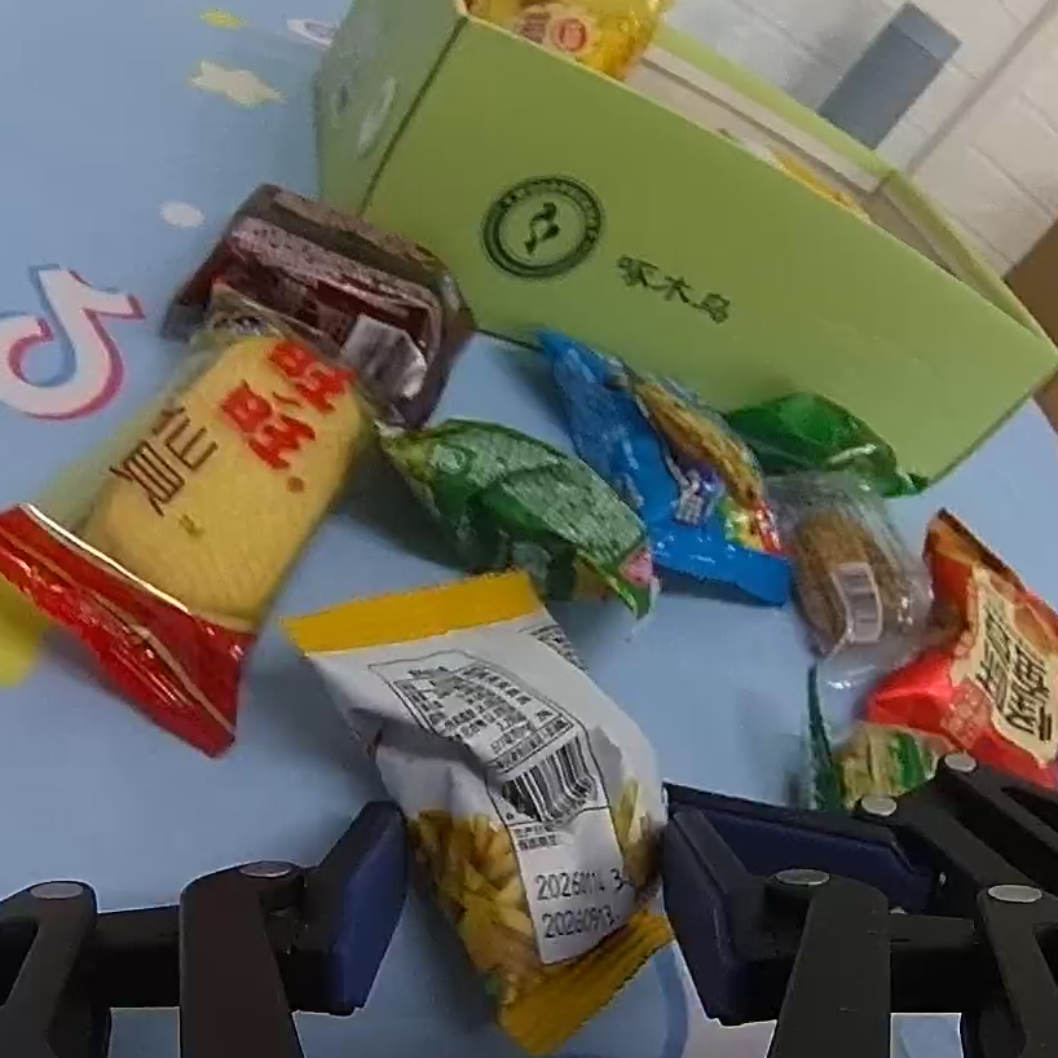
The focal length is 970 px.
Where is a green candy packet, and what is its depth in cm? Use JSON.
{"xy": [515, 499], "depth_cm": 20.6}
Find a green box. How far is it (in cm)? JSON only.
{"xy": [594, 208], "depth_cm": 26.2}
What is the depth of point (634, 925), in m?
0.142
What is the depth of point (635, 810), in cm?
14.7
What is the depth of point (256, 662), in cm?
17.9
